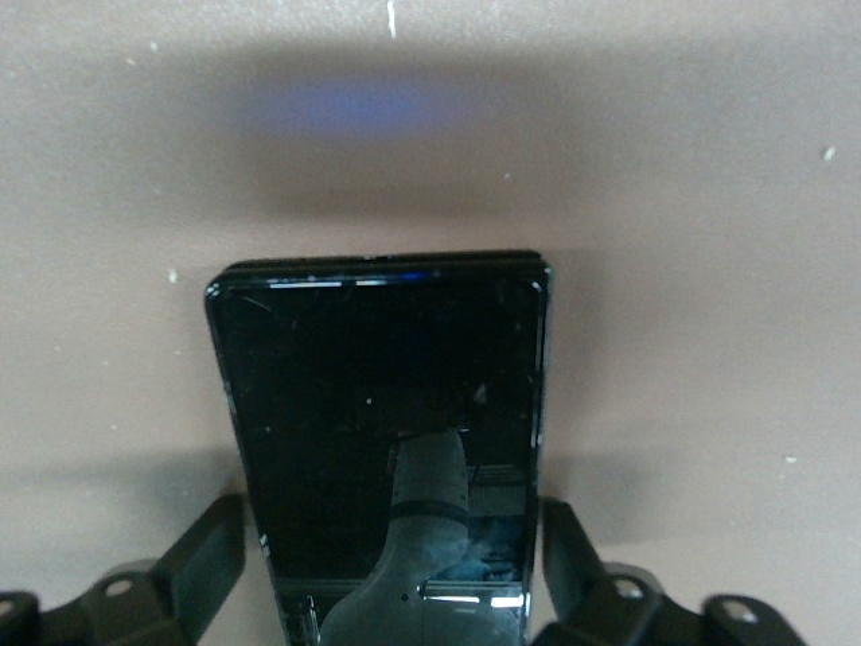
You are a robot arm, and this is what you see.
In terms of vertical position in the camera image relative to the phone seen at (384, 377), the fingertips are further down.
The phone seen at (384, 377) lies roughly 0.069 m from the fingertips.
